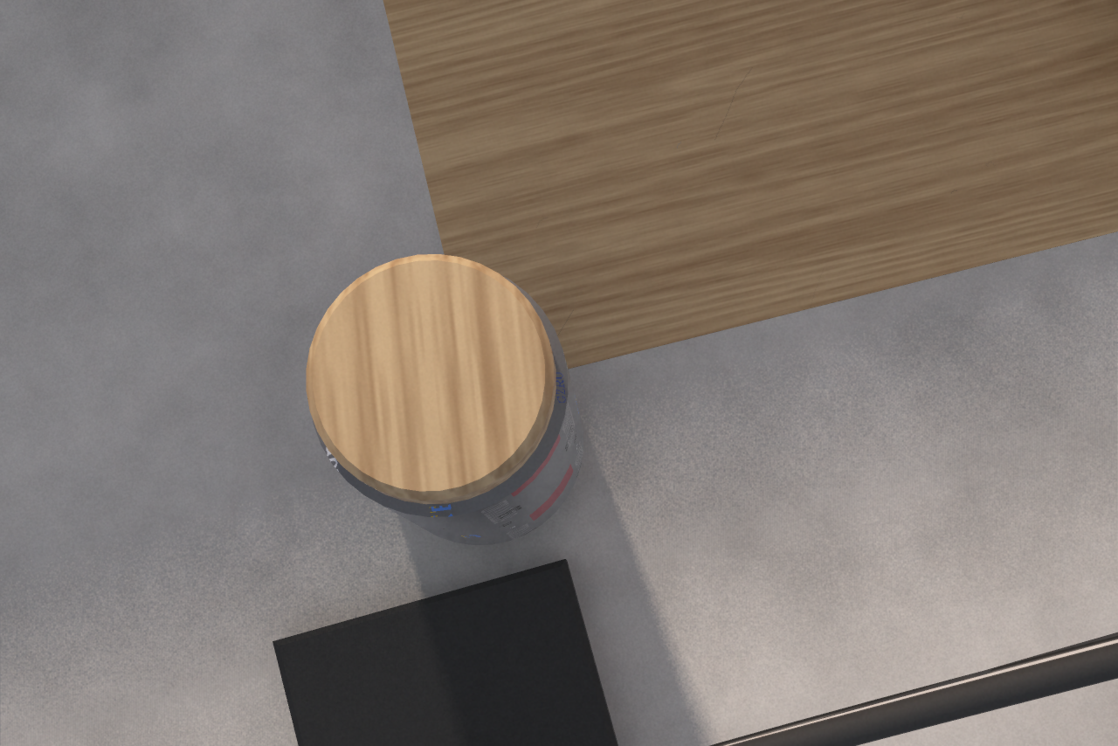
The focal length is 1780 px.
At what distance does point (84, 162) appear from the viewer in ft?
1.935

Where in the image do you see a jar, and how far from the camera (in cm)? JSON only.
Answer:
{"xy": [446, 398], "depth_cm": 42.5}

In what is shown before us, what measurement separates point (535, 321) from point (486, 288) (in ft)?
0.047

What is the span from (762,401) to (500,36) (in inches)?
5.85

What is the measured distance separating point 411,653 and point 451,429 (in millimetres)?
142

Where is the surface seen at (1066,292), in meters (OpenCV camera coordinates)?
(0.162, -0.026, 0.568)

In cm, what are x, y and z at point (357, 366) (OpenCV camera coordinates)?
(-4.8, -0.2, 42.8)

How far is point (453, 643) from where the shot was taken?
54.5cm

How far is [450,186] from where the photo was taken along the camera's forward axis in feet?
1.909

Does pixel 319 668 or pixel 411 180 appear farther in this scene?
pixel 411 180

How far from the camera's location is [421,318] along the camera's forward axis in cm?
42.9

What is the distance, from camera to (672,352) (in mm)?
571

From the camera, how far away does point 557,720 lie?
0.540m

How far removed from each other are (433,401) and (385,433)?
1.4 centimetres

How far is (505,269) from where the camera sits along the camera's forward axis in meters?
0.577

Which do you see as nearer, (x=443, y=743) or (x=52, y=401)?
(x=443, y=743)

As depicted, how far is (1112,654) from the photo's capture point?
13.08 inches
